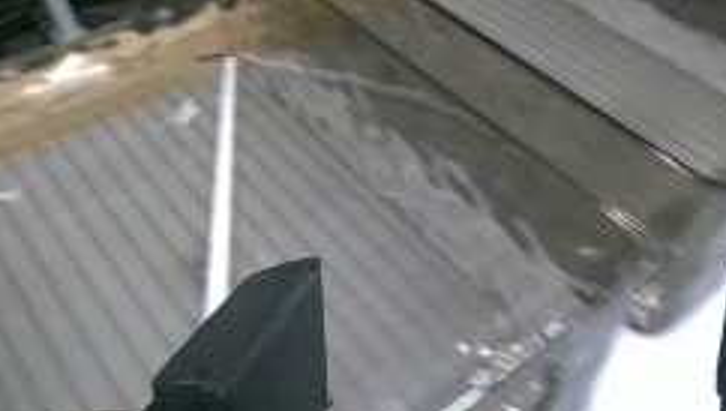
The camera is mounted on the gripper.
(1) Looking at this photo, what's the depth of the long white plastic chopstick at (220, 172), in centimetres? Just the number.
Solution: 29.0
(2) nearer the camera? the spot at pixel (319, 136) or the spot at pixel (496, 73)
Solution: spot at pixel (496, 73)
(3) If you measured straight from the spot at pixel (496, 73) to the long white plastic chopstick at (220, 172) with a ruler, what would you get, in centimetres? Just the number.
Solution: 12.9
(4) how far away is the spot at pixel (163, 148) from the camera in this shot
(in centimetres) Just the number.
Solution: 30.4
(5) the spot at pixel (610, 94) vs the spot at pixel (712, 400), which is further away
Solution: spot at pixel (610, 94)
